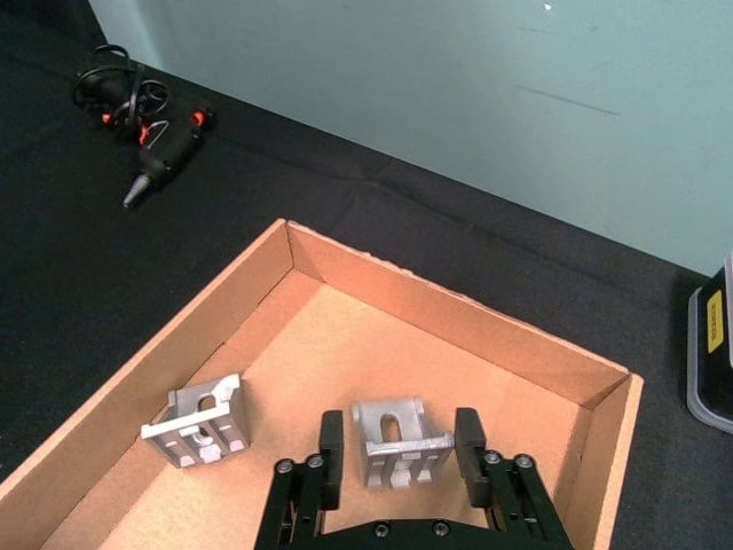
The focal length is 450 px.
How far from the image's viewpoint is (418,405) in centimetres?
22.0

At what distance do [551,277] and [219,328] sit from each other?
0.672 feet

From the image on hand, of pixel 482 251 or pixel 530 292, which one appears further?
pixel 482 251

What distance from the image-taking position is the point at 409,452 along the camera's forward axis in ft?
0.58

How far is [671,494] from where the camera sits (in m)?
0.21

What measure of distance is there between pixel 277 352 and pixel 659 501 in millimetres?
198

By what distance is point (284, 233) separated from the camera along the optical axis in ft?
0.86

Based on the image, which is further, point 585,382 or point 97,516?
point 585,382

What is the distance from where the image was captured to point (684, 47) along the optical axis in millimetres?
433

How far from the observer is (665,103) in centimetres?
47.2

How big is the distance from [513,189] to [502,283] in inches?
15.95

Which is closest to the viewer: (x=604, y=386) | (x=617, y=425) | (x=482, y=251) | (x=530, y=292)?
(x=617, y=425)

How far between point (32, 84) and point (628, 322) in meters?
0.55

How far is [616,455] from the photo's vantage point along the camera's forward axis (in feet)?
0.58

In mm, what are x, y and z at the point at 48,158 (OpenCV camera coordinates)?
(-254, -94, 357)

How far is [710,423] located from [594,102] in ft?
1.32

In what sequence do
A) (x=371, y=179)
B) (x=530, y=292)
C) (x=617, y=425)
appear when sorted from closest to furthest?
(x=617, y=425), (x=530, y=292), (x=371, y=179)

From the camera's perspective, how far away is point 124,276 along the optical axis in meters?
0.28

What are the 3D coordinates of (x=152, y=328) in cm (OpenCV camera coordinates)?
(-12.3, 3.0, 25.9)

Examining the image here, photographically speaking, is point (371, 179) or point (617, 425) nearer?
point (617, 425)

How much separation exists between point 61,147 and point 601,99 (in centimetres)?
54.1

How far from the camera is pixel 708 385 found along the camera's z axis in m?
0.22

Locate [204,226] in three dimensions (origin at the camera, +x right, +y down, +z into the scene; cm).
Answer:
(-11.2, -3.4, 31.3)
